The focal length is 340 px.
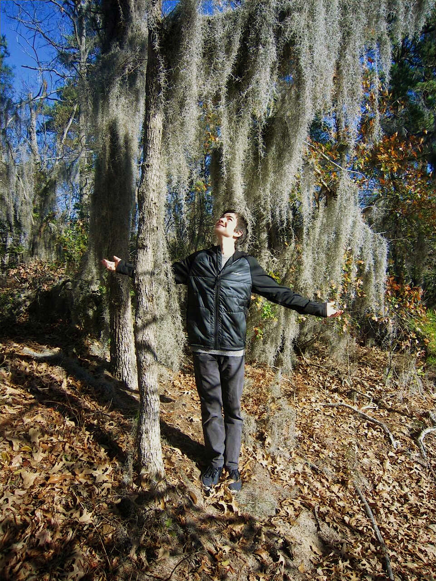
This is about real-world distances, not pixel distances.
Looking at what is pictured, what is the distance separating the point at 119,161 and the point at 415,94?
767cm

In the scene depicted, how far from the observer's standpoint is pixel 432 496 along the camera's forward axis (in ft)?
10.8

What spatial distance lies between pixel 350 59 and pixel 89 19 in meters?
3.13

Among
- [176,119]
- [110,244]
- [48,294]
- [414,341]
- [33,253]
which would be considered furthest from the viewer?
[33,253]

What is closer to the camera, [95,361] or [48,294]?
[95,361]

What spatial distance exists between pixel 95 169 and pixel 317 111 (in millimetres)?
2349

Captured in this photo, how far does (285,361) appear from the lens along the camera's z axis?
495 cm

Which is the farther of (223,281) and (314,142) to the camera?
(314,142)

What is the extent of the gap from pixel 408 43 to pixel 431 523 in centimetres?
941

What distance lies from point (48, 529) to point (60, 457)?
531 mm

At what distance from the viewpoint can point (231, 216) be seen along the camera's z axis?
2455 millimetres

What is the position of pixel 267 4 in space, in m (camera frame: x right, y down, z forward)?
(0.40, -2.31, 2.75)

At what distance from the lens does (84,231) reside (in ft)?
23.2

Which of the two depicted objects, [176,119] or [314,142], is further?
[314,142]

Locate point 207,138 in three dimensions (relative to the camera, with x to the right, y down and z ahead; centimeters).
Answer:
(-11, -161, 360)

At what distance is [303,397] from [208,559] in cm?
289

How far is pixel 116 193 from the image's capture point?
11.4ft

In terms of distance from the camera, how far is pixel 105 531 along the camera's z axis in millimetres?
1911

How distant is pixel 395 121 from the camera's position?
7.53 meters

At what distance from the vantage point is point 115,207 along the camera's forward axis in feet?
11.3

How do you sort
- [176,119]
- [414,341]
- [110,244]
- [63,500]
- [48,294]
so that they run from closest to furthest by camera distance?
[63,500], [176,119], [110,244], [48,294], [414,341]

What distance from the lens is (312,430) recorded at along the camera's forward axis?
3898mm

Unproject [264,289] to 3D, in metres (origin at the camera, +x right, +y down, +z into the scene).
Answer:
(0.35, -0.01, 2.57)
